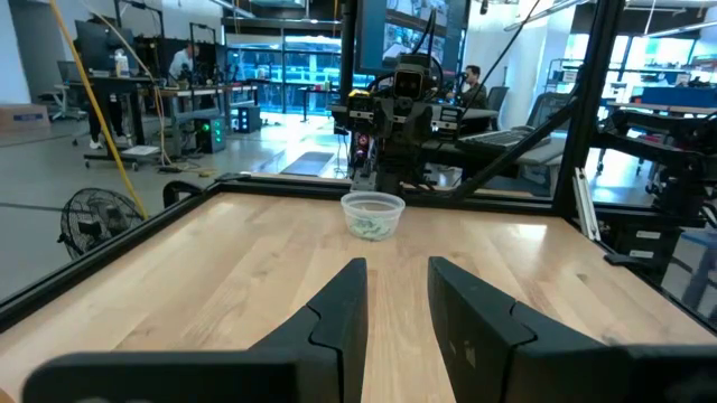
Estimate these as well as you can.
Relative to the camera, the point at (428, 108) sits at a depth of 0.6 m.
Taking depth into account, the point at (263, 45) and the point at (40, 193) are 2.9 m apart.
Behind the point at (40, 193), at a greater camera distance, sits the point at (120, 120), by 0.8 m.
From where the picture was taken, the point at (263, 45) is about 4.6 m away.
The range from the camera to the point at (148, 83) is 3.7 m.
